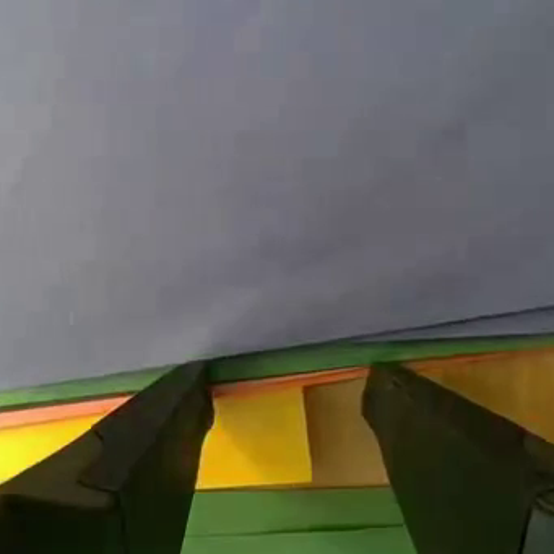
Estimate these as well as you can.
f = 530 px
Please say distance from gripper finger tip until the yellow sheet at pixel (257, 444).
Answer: 1.4 centimetres
